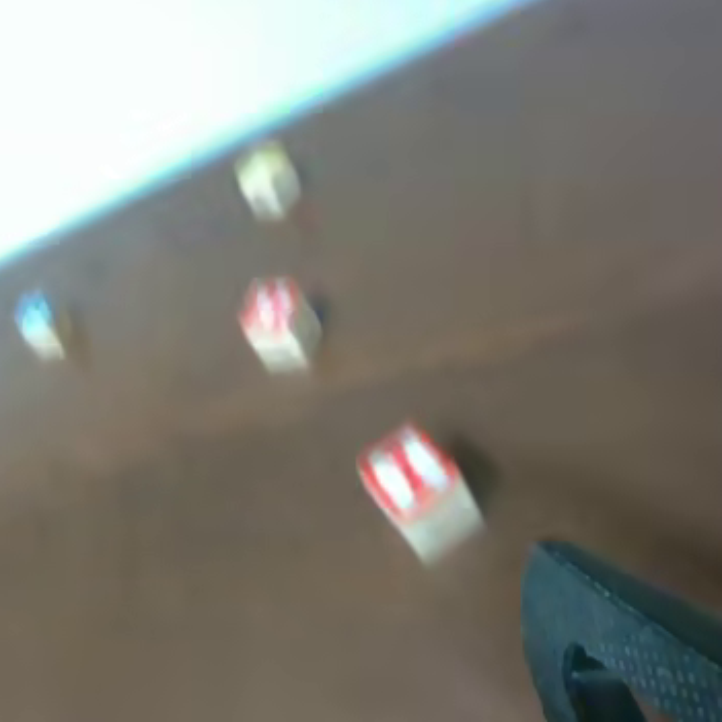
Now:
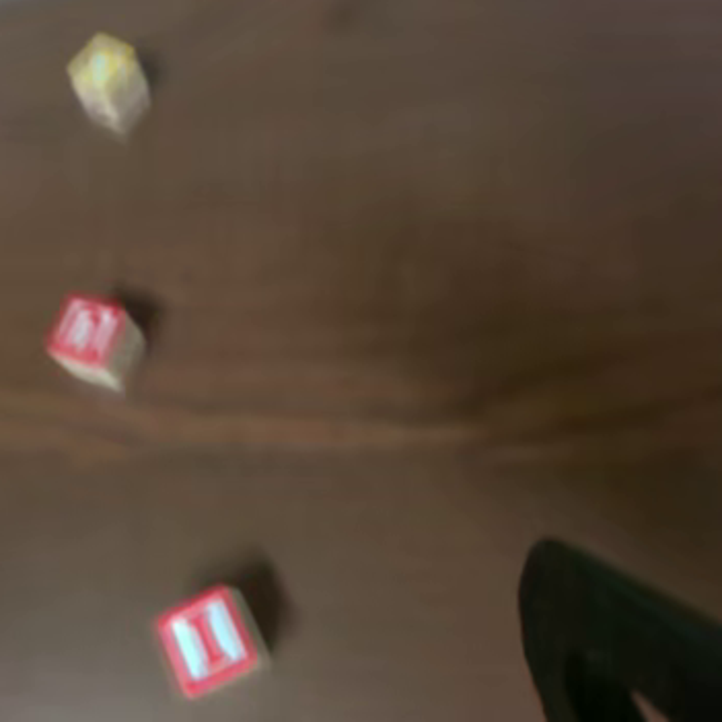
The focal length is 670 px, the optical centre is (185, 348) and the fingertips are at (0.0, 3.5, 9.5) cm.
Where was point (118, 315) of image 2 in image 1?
[293, 292]
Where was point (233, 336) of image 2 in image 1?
[394, 300]
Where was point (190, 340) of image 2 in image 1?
[358, 314]
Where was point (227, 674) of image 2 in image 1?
[430, 502]
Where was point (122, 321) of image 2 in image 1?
[297, 298]
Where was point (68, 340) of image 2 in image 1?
[256, 318]
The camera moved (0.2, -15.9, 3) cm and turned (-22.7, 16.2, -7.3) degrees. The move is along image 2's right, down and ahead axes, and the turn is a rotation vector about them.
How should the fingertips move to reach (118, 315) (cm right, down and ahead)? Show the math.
In image 1: (293, 292)
Lens distortion: small
With the camera's turn undone = (293, 292) rotated by (22.7, -16.2, 7.3) degrees = (127, 4)
Parallax in y = 4 - 315 = -311 px
Pixels from centre = 4 - 348 = -344 px
Depth = (focal length * move down - pixels from centre * move ahead) / parallax = (670 * (-15.9) - (-344) * 3) / (-311) = (-10653 - (-1032)) / (-311) = -9621 / (-311) = 30.9 cm
Right of the camera = (x - centre x) * depth / focal length = (118 - 185) * 30.9 / 670 = -3.1 cm
Down from the camera = (y - centre y) * depth / focal length = (315 - 348) * 30.9 / 670 = -1.5 cm
From the fingertips = (right, down, depth) - fingertips = (-3.1, -1.5, 30.9) - (0.0, 3.5, 9.5) = (-3.1, -5.0, 21.4) cm
If I closed now, would that point be between the fingertips? no
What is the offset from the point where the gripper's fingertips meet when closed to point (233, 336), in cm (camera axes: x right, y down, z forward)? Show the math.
In image 1: (394, 300)
Lens distortion: small
With the camera's turn undone = (394, 300) rotated by (22.7, -16.2, 7.3) degrees = (230, 36)
Parallax in y = 36 - 336 = -300 px
Pixels from centre = 36 - 348 = -312 px
Depth = (focal length * move down - pixels from centre * move ahead) / parallax = (670 * (-15.9) - (-312) * 3) / (-300) = (-10653 - (-936)) / (-300) = -9717 / (-300) = 32.4 cm
Right of the camera = (x - centre x) * depth / focal length = (233 - 185) * 32.4 / 670 = 2.3 cm
Down from the camera = (y - centre y) * depth / focal length = (336 - 348) * 32.4 / 670 = -0.6 cm
From the fingertips = (right, down, depth) - fingertips = (2.3, -0.6, 32.4) - (0.0, 3.5, 9.5) = (2.3, -4.1, 22.9) cm
If I closed now, would that point be between the fingertips? no
